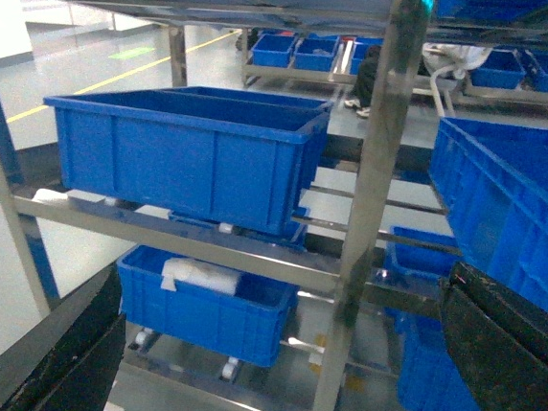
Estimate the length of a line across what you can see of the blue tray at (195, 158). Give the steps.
Real span: about 45.3 cm
Opposite edges: (60, 140), (306, 173)
Apparent span = sqrt((306 - 60)^2 + (173 - 140)^2) = 248 px
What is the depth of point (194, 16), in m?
0.915
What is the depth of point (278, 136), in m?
0.567
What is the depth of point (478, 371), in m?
0.088
